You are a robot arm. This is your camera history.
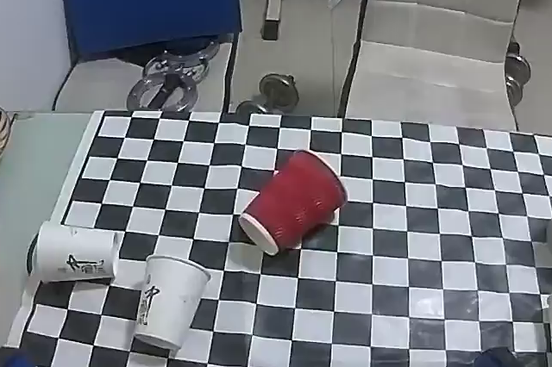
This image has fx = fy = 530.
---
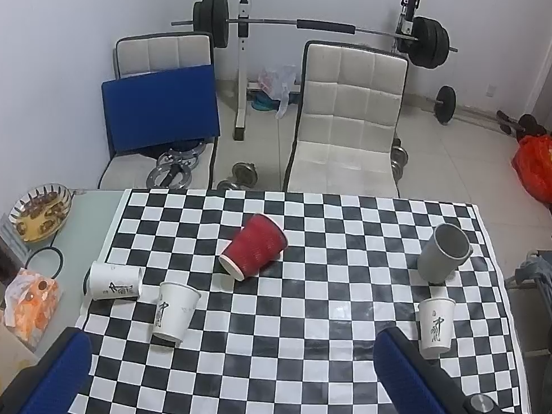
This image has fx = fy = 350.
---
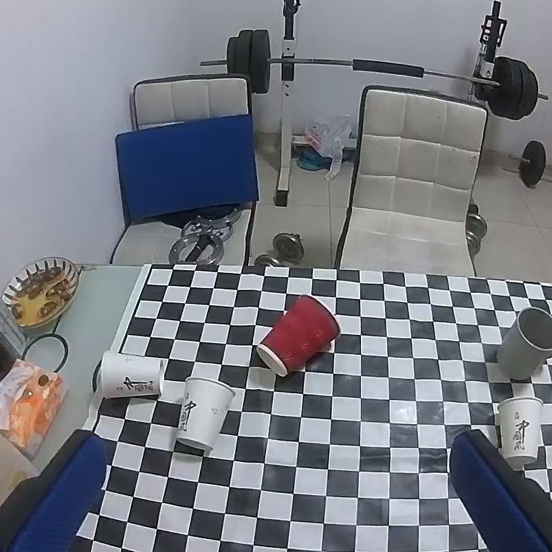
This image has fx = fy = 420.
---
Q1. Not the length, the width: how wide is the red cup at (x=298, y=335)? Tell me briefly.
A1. Maybe 79 millimeters.

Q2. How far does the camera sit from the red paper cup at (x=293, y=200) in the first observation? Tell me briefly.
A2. Roughly 604 millimeters.

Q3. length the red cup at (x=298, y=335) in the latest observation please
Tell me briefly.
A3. 122 millimeters.

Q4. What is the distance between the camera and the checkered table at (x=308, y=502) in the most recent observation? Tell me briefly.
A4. Looks like 528 millimeters.

